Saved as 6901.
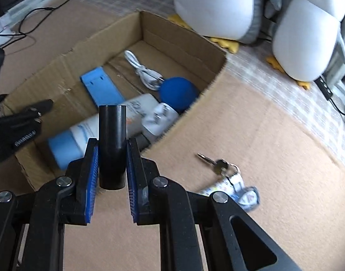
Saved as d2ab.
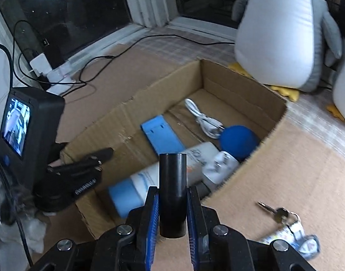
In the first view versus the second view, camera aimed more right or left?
right
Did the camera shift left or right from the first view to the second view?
left
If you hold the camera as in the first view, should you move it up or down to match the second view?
up
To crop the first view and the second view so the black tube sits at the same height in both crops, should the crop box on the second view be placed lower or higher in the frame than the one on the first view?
lower
